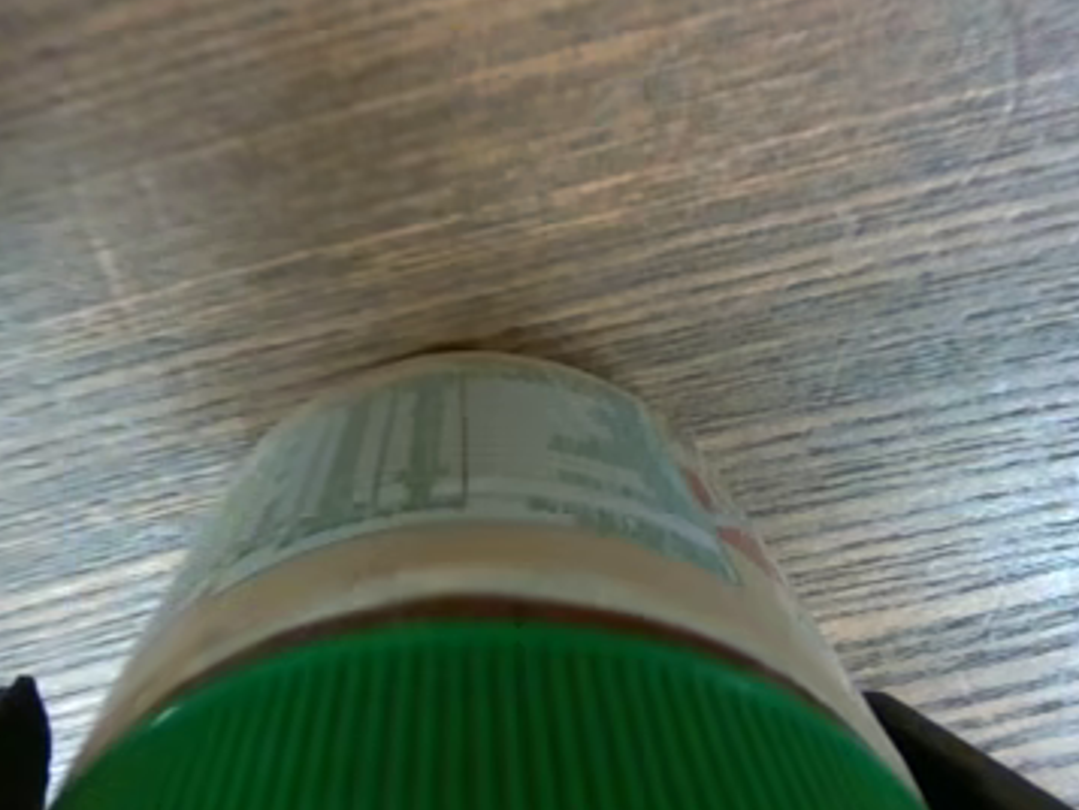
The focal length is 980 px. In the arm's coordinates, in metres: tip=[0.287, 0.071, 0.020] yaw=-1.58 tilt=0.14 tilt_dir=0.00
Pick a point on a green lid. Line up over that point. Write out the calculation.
Green lid: at (433, 772)
Where the gripper would land: (440, 579)
Error right in the image ≈ 0.001 m
Error up in the image ≈ 0.023 m, ignoring height (the point only appears below the landing spot because of the viewpoint)
Image right, in the arm's axes = (cos(yaw), sin(yaw)) = (cos(-1.58), sin(-1.58)) = (-0.009, -1.000)
Image up, in the arm's axes = (-sin(yaw), cos(yaw)) = (1.000, -0.009)
Move = error right * image right + error up * image up = 0.001 * (-0.009, -1.000) + 0.023 * (1.000, -0.009) = (0.023, -0.001) m
Target = tip + move = (0.287, 0.071) + (0.023, -0.001) = (0.310, 0.070) m
Distance to move = sqrt(0.023^2 + (-0.001)^2) = 0.023 m
Lined up before the move (within 0.02 m)? 0.023 >= 0.02, so no
